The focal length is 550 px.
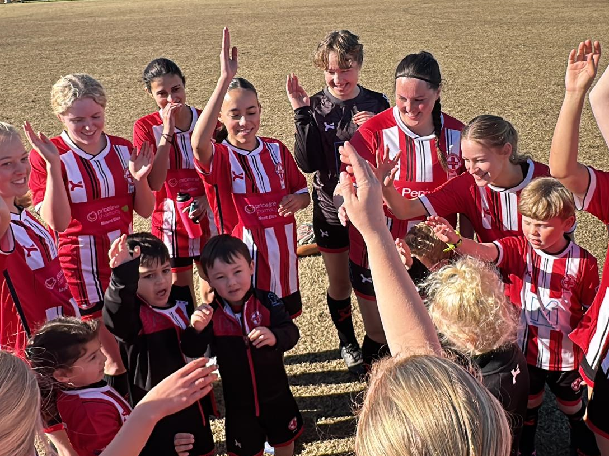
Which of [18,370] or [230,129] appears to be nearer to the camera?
[18,370]

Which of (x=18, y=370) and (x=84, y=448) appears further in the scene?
(x=84, y=448)

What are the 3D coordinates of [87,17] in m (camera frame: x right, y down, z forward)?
(-11.04, -10.80, 29.16)

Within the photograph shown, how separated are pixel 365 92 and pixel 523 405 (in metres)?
2.73

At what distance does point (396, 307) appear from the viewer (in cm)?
170

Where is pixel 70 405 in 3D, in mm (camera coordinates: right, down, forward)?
(-984, 753, 2441)

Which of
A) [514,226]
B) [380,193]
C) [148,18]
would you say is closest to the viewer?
[380,193]

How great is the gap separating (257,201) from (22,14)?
115 ft

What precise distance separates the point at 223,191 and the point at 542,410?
2505 millimetres

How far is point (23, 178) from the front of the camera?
299 cm

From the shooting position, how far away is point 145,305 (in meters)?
2.92

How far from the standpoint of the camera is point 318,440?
3.35 m

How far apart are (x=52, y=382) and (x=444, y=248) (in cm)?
199

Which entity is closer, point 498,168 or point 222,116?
point 498,168

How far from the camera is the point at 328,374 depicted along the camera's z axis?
3.94m

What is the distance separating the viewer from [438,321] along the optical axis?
7.17 feet

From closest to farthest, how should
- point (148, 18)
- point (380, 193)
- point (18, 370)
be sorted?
point (18, 370)
point (380, 193)
point (148, 18)

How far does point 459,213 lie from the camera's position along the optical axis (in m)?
3.33

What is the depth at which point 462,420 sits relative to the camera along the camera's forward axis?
1.10 m

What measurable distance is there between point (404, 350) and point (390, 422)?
0.48 meters

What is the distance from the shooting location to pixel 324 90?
444 cm

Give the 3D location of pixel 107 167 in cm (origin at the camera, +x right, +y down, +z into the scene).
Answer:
(-123, -38, 360)

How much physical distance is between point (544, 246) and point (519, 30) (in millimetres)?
16686
